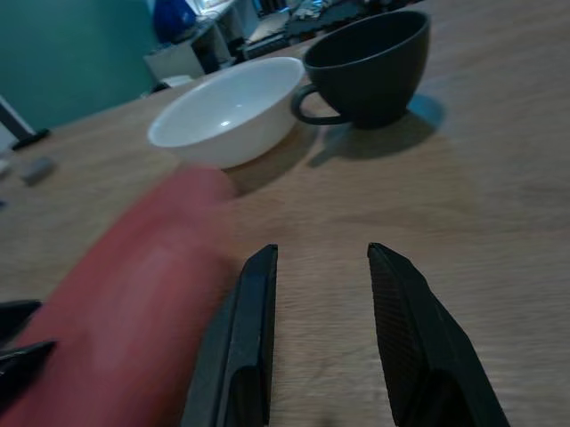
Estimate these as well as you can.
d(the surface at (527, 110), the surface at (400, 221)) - 5.2 in.
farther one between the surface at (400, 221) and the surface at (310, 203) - The surface at (310, 203).
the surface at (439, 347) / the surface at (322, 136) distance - 10.8 in.
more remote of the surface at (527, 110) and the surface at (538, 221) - The surface at (527, 110).
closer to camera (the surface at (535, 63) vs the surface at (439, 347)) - The surface at (439, 347).
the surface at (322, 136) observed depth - 12.8 in.
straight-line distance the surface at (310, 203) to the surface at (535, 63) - 8.6 in.
